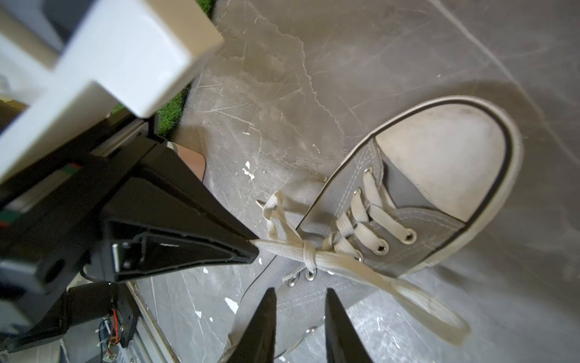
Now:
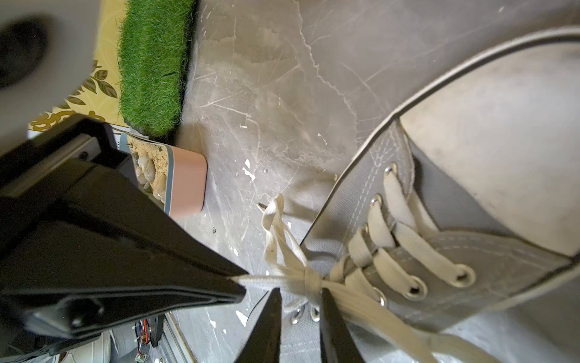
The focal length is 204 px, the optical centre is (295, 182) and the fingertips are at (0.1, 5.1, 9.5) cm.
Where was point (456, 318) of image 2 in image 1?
[406, 267]
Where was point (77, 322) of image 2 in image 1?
[127, 265]
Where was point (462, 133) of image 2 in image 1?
[411, 148]
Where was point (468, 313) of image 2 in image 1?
[413, 262]
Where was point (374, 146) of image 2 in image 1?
[357, 155]
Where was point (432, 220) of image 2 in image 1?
[393, 202]
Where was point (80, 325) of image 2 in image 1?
[127, 268]
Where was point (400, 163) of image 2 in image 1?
[374, 166]
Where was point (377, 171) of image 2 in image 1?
[358, 172]
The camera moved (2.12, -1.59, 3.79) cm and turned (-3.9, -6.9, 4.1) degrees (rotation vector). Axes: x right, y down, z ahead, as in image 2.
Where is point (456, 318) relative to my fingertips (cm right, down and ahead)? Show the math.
In image 1: (406, 267)
Lens distortion: small
Without the rotation = (406, 267) rotated by (3.9, 6.9, -4.1) degrees = (443, 248)
Parallax in y = 248 - 318 = -70 px
Pixels from centre = 248 - 182 = 66 px
Depth = (focal length * move down - pixels from centre * move ahead) / parallax = (204 * (-1.59) - 66 * 3.79) / (-70) = (-324.36 - 250.14) / (-70) = -574.5 / (-70) = 8.2 cm
Right of the camera ≈ 6.5 cm
Down from the camera ≈ 5.1 cm
Offset = (right, down, depth) - fingertips = (6.5, 5.1, 8.2) - (0.1, 5.1, 9.5) = (6.4, 0.0, -1.3) cm
Between the fingers? no
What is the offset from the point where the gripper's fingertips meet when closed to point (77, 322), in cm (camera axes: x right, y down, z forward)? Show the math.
In image 1: (127, 265)
Lens distortion: small
Without the rotation = (127, 265) rotated by (3.9, 6.9, -4.1) degrees = (173, 253)
Parallax in x = 173 - 77 = 96 px
Pixels from centre = 173 - 295 = -122 px
Depth = (focal length * move right - pixels from centre * move ahead) / parallax = (204 * 2.12 - (-122) * 3.79) / 96 = (432.48 - (-462.38)) / 96 = 894.86 / 96 = 9.3 cm
Right of the camera ≈ -10.0 cm
Down from the camera ≈ 6.0 cm
Offset = (right, down, depth) - fingertips = (-10.0, 6.0, 9.3) - (0.1, 5.1, 9.5) = (-10.1, 0.9, -0.2) cm
Between the fingers? no
